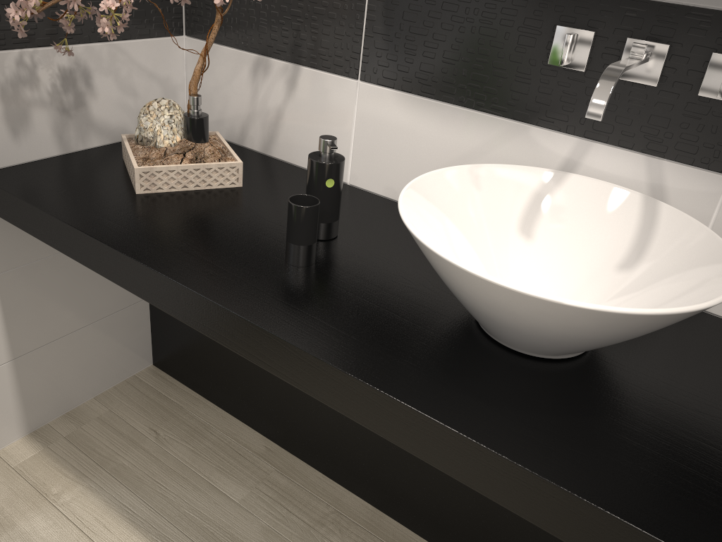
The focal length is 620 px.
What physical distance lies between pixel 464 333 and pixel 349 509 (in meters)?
0.92

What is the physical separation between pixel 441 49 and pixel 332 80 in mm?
326

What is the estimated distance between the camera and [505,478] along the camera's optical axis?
87 cm

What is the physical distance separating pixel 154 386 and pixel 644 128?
172 cm

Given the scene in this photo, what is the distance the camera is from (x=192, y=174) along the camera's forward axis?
5.06ft

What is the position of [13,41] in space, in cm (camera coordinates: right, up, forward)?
(-82, 49, 148)

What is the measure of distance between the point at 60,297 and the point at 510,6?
1453 millimetres

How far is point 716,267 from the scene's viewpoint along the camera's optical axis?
101cm

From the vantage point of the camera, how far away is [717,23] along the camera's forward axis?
1.11m

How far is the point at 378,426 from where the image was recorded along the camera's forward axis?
0.98 m

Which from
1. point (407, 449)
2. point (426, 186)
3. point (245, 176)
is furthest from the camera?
point (245, 176)

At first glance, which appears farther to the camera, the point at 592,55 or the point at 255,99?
the point at 255,99

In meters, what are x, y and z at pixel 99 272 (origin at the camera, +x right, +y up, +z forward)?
(-0.55, -0.05, 1.32)

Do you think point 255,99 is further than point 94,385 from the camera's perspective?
No

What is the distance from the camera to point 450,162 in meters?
1.50

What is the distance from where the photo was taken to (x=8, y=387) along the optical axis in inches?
70.4

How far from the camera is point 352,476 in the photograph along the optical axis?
181 centimetres

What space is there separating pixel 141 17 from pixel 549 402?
1474 mm

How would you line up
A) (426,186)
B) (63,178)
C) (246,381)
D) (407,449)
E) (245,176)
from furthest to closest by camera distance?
1. (246,381)
2. (245,176)
3. (63,178)
4. (426,186)
5. (407,449)

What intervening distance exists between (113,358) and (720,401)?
1771mm

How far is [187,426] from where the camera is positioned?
2000mm

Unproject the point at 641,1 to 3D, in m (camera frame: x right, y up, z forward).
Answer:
(0.52, 0.46, 1.16)

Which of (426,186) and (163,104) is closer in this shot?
(426,186)
